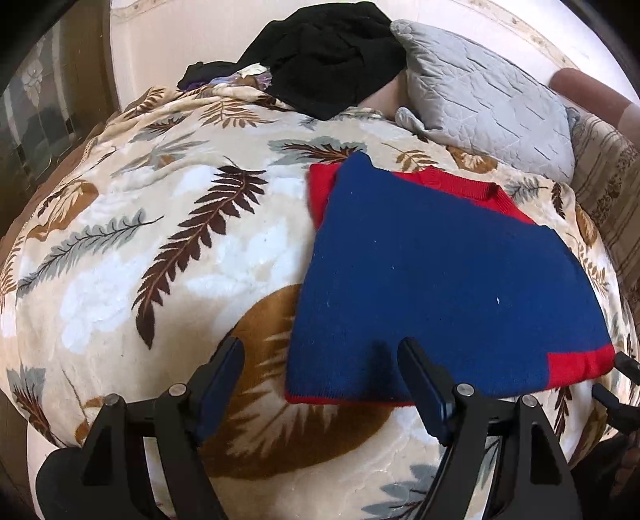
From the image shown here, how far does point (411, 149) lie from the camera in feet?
1.189

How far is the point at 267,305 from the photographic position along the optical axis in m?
0.162

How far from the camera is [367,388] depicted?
11.9cm

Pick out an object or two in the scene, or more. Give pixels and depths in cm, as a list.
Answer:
- grey quilted pillow [480, 100]: 33.3 cm

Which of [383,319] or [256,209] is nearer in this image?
[383,319]

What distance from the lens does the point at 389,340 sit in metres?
0.136

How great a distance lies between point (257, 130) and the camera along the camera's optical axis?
34.2 cm

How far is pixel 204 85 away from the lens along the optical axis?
1.519ft

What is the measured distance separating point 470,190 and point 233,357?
0.348m

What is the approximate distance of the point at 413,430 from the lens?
120mm

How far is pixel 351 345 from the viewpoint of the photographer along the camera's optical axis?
5.18 inches

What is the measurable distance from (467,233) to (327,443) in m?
0.213

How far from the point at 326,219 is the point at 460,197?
0.199 m

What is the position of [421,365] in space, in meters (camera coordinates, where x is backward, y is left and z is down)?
(-0.087, -0.040, 0.036)

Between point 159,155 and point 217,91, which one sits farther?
point 217,91

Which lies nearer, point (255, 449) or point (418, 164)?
point (255, 449)

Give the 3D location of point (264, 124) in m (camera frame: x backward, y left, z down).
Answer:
(-0.363, 0.096, -0.263)

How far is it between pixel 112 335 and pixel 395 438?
7.88 inches
